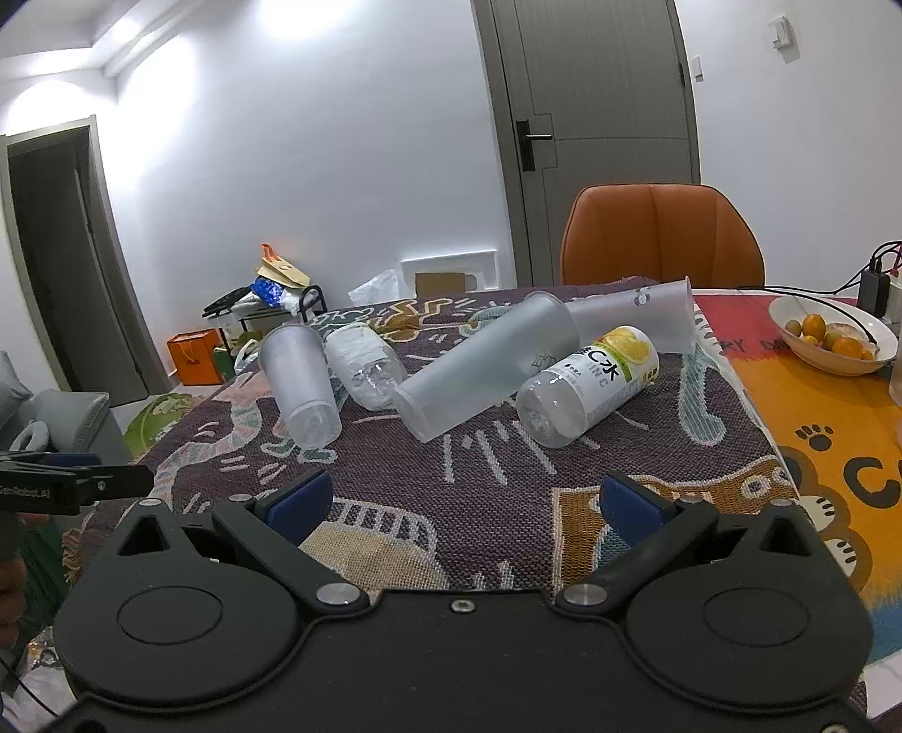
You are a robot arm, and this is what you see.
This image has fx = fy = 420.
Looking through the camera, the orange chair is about 831 millimeters away.
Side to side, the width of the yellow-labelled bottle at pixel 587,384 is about 58 millimeters.
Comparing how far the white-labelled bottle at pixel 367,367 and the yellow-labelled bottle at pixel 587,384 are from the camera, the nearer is the yellow-labelled bottle.
